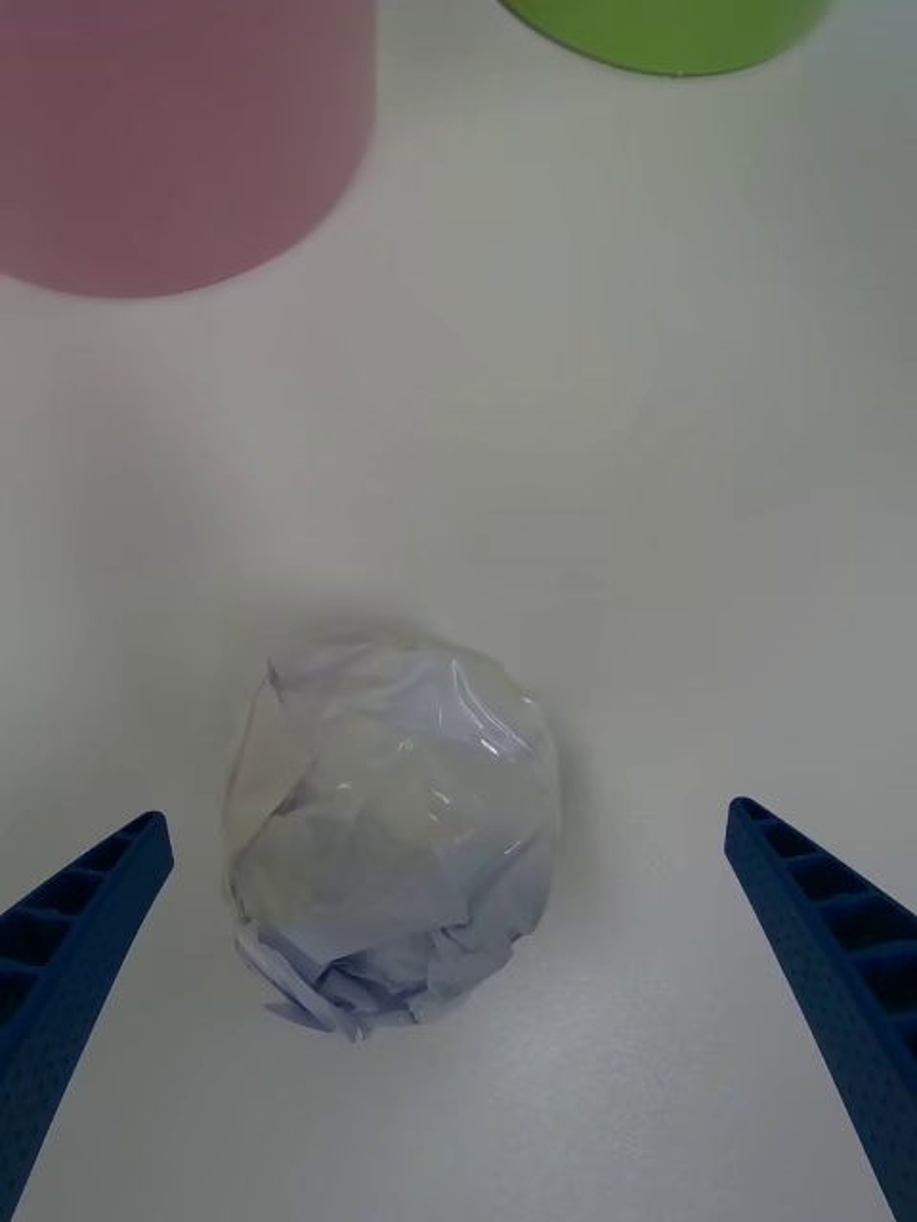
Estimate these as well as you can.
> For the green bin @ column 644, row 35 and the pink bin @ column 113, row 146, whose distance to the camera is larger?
The green bin
